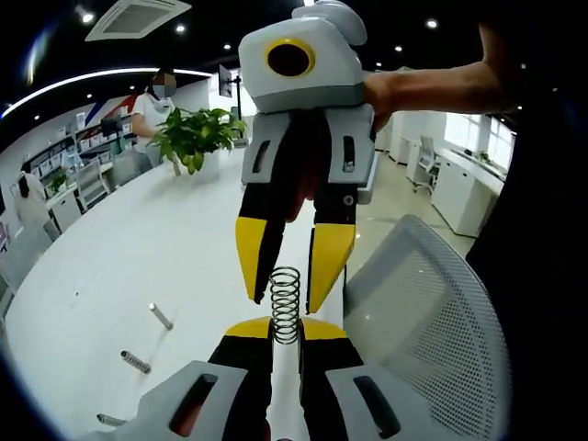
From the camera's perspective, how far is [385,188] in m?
2.75

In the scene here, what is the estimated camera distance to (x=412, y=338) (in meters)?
0.18

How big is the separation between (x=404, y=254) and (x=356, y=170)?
187 millimetres

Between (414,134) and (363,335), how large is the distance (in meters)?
4.91

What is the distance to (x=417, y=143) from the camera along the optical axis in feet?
8.51

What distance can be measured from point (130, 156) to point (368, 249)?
10.359 feet

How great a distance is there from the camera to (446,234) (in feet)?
5.67

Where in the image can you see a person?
[152, 106]

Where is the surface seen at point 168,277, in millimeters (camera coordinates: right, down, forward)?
(-236, 95, 317)

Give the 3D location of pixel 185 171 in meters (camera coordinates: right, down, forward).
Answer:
(-0.557, -0.306, 0.894)

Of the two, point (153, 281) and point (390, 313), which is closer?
point (390, 313)

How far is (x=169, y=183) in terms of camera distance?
2.497 feet

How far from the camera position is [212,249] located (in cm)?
39.0

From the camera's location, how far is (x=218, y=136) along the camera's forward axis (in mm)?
636

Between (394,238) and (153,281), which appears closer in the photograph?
(394,238)

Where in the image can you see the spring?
(287, 287)

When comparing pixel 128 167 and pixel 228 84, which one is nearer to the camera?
pixel 228 84

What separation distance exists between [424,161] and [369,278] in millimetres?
3150

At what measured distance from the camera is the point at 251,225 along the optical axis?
0.11 m
